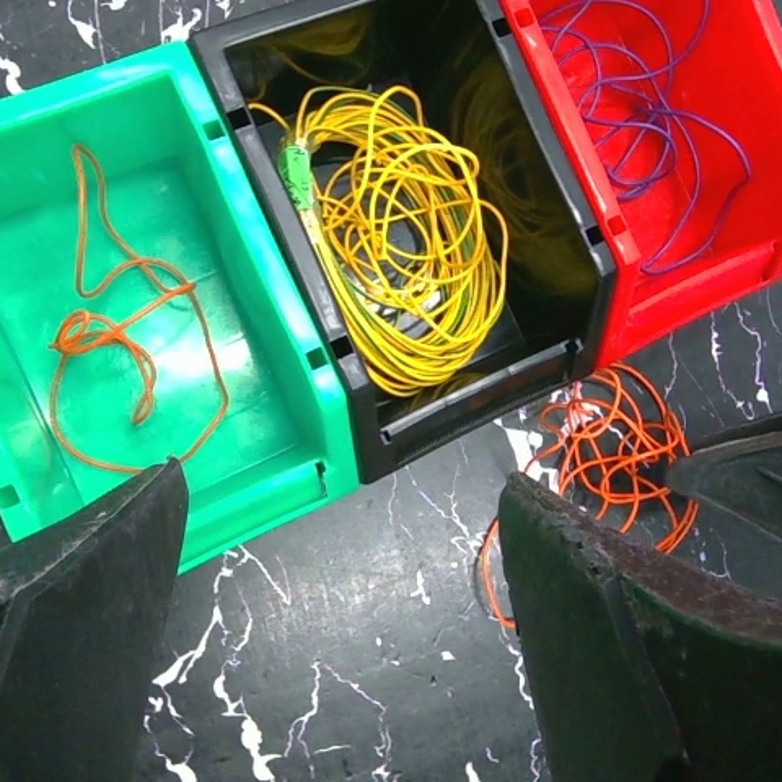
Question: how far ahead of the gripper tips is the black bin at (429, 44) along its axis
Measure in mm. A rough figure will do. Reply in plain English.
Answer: Still 236 millimetres.

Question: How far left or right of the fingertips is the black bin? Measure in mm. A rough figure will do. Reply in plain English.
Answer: My estimate is 39 millimetres right.

